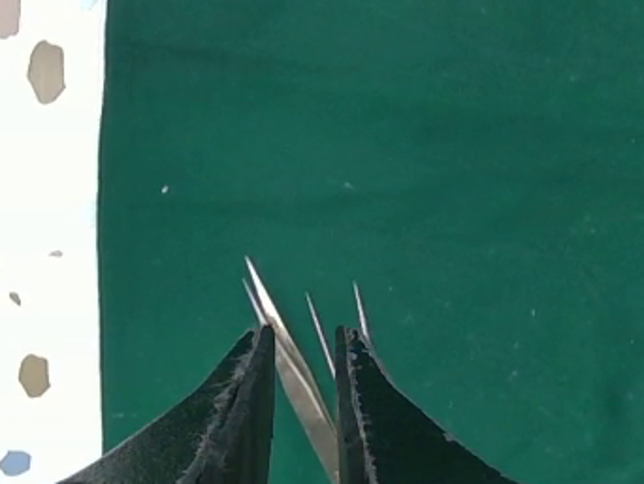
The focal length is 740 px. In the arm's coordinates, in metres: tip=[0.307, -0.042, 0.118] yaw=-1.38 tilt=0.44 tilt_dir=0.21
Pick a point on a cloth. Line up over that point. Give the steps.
Cloth: pixel (471, 48)
Where the gripper would land: (320, 165)
Offset right in the picture ≈ 0.047 m
Offset up in the picture ≈ 0.040 m
Picture right, in the arm's axes = (cos(yaw), sin(yaw)) = (cos(-1.38), sin(-1.38)) = (0.190, -0.982)
Picture up, in the arm's axes = (-sin(yaw), cos(yaw)) = (0.982, 0.190)
Move = offset right × picture right + offset up × picture up = 0.047 × (0.190, -0.982) + 0.040 × (0.982, 0.190) = (0.048, -0.039) m
Target = tip + move = (0.307, -0.042) + (0.048, -0.039) = (0.355, -0.081) m
Length of the move = √(0.048² + (-0.039)²) = 0.062 m
Lined up before the move (within 0.02 m)? 0.062 ≥ 0.02, so no
